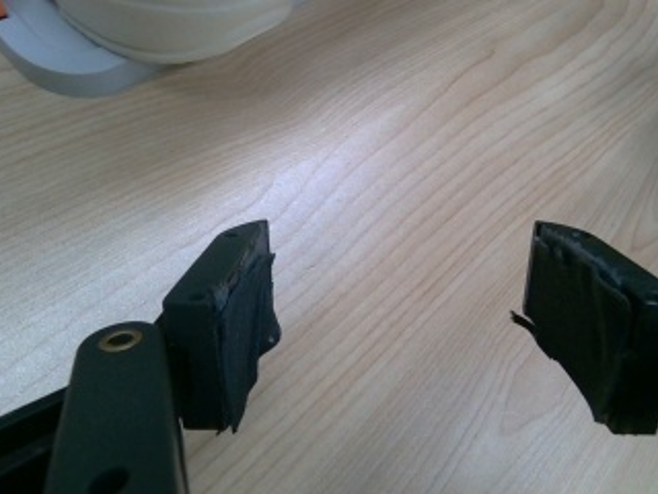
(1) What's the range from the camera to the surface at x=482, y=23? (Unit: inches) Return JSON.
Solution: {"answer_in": 9.7}
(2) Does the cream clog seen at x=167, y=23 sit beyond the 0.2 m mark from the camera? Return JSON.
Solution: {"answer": false}
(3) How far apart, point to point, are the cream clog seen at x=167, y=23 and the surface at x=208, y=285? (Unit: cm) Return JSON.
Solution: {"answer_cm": 10.7}
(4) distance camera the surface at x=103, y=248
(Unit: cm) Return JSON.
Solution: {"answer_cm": 14.7}
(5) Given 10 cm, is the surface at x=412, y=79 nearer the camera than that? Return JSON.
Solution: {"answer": false}
